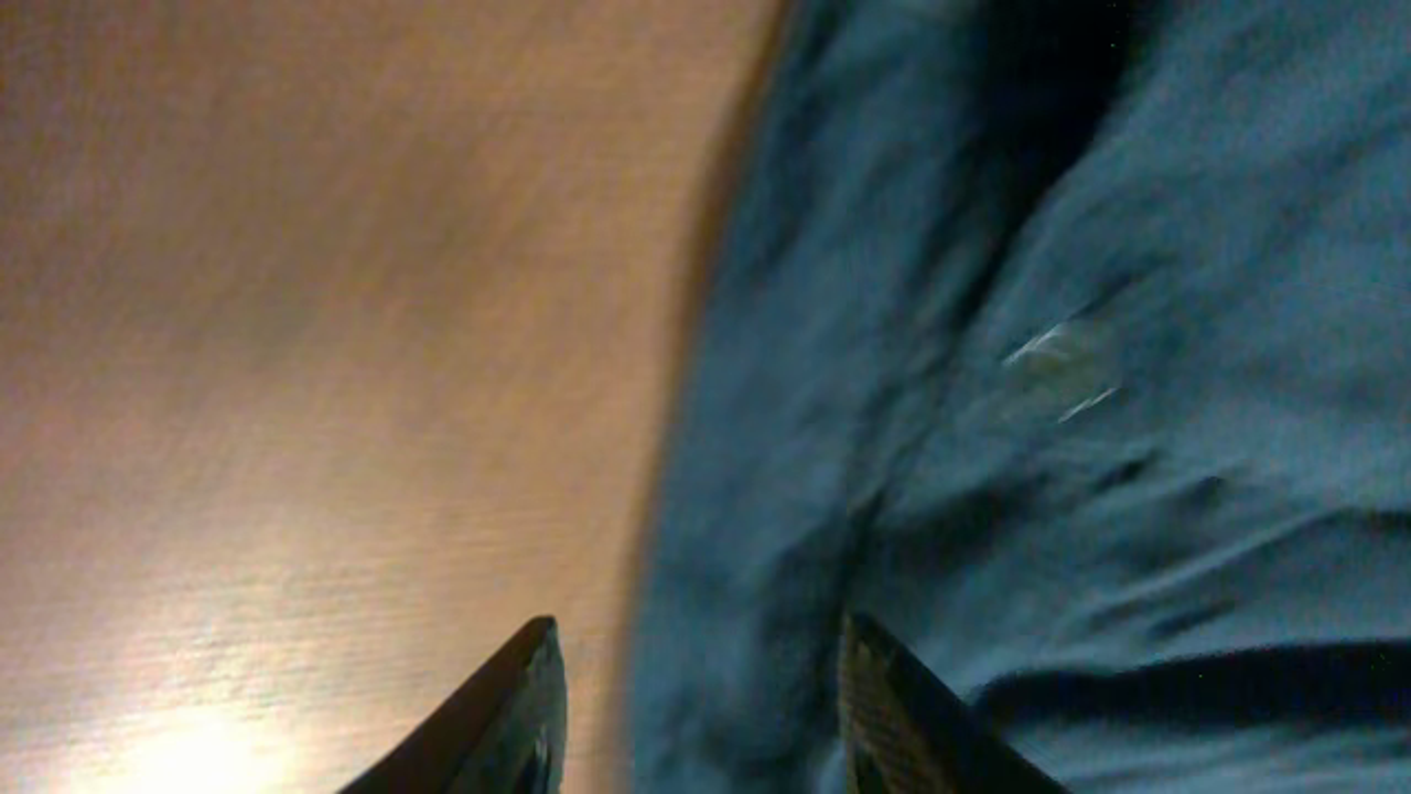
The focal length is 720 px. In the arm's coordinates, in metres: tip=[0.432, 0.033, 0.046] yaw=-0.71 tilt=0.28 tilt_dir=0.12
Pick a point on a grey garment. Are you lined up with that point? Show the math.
Grey garment: at (1074, 175)
Spot straight below the gripper: (653, 496)
Error right in the image ≈ 0.076 m
Error up in the image ≈ 0.065 m
Image right, in the arm's axes = (cos(yaw), sin(yaw)) = (cos(-0.71), sin(-0.71)) = (0.758, -0.652)
Image up, in the arm's axes = (-sin(yaw), cos(yaw)) = (0.652, 0.758)
Move = error right × image right + error up × image up = 0.076 × (0.758, -0.652) + 0.065 × (0.652, 0.758) = (0.100, 0.000) m
Goal = tip + move = (0.432, 0.033) + (0.100, 0.000) = (0.532, 0.033) m
Length of the move = √(0.100² + 0.000²) = 0.100 m
Lined up (within 0.02 m)? 0.100 ≥ 0.02, so no
